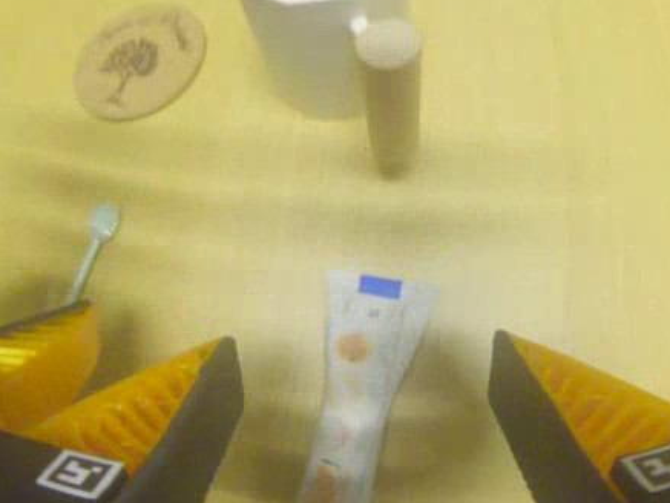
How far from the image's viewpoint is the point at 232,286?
23.0 cm

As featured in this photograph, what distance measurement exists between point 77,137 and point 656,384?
34.7 cm

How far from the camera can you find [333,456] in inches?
7.65

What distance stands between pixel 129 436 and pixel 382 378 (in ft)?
0.392

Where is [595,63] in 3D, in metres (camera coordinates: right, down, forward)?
(0.148, -0.113, 0.229)

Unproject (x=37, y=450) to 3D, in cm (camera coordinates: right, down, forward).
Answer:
(-6.1, 5.1, 8.1)

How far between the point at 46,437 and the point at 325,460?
128mm

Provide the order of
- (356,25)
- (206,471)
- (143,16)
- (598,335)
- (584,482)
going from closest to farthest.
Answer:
(584,482), (206,471), (356,25), (598,335), (143,16)

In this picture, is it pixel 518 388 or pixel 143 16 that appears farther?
pixel 143 16

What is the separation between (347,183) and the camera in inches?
9.22

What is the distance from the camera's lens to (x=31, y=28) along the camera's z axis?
287mm

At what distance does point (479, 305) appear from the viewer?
0.214m

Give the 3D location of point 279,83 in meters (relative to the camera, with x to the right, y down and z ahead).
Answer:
(-0.028, -0.092, 0.226)

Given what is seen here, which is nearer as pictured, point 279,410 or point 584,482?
point 584,482

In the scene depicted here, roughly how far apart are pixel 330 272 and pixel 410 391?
0.234 ft

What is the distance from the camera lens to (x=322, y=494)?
193 millimetres

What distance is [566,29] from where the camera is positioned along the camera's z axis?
0.235 meters

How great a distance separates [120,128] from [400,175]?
164 millimetres

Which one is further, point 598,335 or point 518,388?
point 598,335

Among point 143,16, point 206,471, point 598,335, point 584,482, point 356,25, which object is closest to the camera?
point 584,482

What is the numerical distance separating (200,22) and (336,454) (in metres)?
0.281

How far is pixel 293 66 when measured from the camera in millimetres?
198

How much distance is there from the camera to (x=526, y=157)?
0.225 metres
